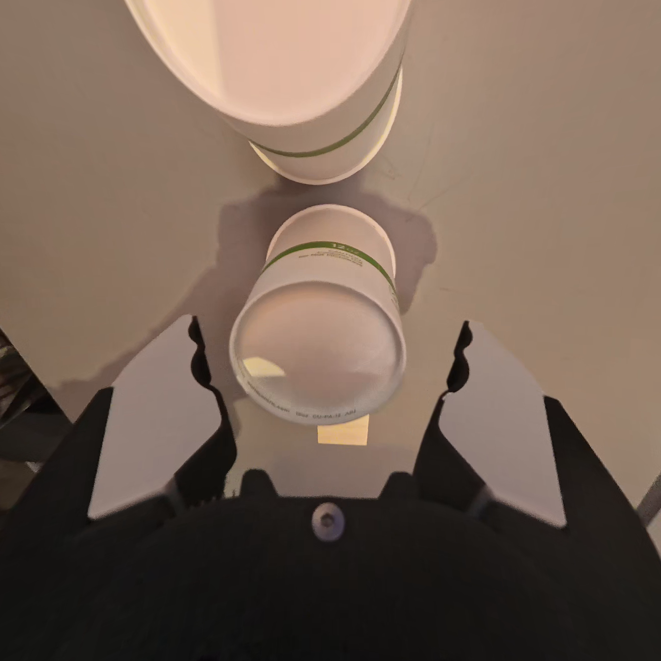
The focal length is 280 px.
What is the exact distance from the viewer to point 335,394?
0.104 meters

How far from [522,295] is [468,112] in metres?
0.121

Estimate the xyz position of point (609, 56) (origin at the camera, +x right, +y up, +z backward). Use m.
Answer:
(0.137, 0.134, -0.136)

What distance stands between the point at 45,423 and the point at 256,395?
0.418m

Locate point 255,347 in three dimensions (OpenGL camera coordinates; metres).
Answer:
(-0.026, -0.006, -0.097)

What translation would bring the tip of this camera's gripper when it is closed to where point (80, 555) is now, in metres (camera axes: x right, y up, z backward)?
(-0.043, -0.048, 0.096)

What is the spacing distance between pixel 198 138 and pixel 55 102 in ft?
0.260

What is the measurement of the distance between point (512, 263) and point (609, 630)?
18.8 centimetres

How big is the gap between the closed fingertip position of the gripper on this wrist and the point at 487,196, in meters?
0.121

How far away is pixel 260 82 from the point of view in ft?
0.207

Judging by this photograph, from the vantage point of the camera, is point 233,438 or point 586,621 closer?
point 586,621

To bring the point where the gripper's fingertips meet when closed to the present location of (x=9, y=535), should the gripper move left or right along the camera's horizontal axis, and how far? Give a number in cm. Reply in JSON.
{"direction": "left", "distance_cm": 5.8}

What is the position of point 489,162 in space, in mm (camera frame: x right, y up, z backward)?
(92, 97, -159)

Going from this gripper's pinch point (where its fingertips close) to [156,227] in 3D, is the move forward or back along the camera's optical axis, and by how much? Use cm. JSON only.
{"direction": "forward", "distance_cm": 4.2}

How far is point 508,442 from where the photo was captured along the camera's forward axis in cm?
6.8

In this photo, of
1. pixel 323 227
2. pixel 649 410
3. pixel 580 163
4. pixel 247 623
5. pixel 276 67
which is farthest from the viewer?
pixel 649 410

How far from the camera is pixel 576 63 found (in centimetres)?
13.8

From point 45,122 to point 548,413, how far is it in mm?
279

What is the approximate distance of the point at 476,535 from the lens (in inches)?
1.88

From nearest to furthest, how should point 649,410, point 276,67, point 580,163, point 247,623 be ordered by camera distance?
point 247,623
point 276,67
point 580,163
point 649,410

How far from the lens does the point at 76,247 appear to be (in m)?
0.194

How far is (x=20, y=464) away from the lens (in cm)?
156.9

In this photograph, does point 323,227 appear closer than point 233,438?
No

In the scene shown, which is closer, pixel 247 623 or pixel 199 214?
pixel 247 623

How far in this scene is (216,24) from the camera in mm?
59

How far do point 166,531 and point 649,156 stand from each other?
10.47 inches

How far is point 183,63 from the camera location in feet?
0.203
